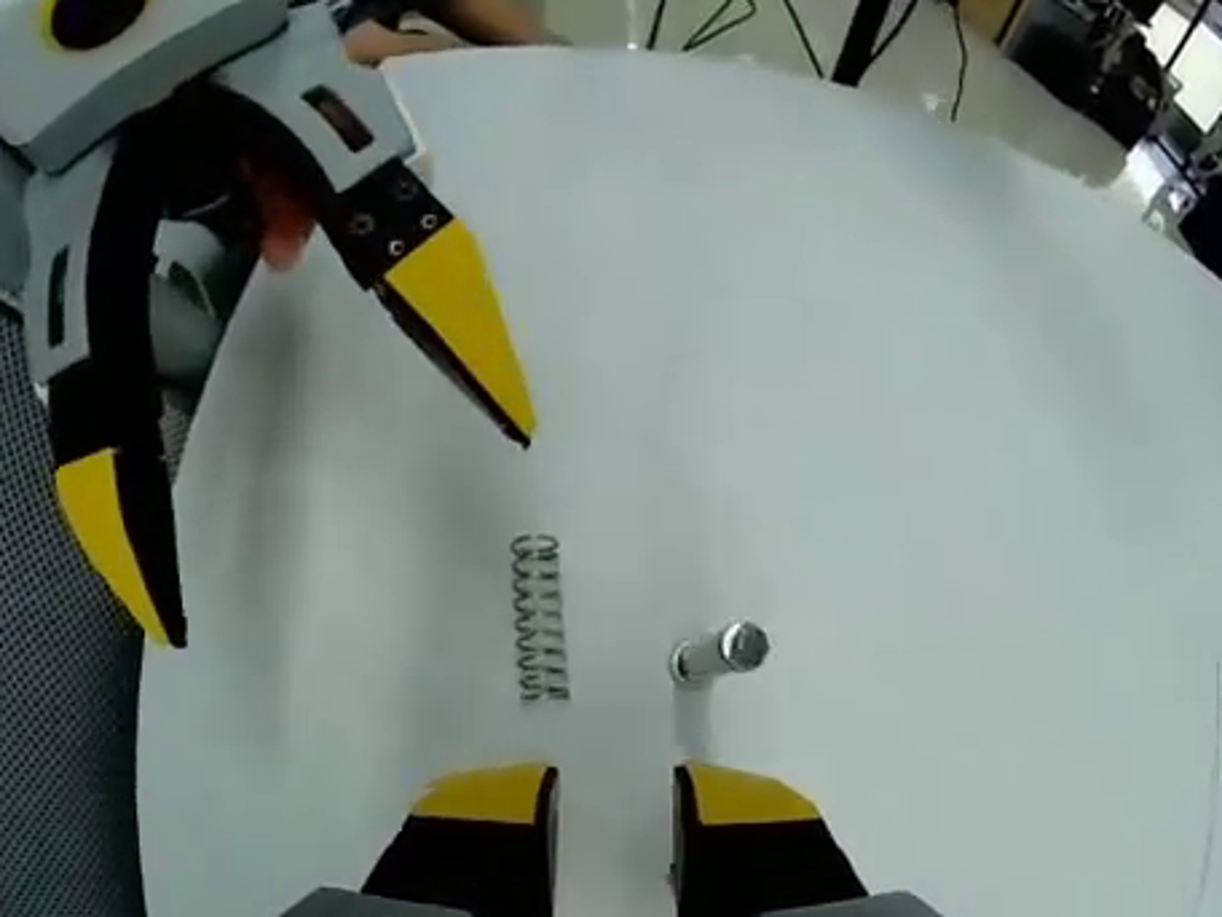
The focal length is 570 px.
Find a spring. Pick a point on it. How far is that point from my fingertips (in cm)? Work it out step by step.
Where the fingertips would meet: at (609, 787), depth ≈ 12.5 cm
Spring: at (539, 631), depth ≈ 17.9 cm
Forward = object depth - fingertip depth = 17.9 - 12.5 = 5.4 cm
Right of the fingertips ≈ -2.1 cm
Down from the fingertips ≈ -2.9 cm
Straight-line distance = √(forward² + right² + down²) = √(5.4² + (-2.1)² + (-2.9)²) = 6.5 cm
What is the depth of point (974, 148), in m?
0.310
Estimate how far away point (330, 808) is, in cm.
15.7
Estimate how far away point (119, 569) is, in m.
0.095
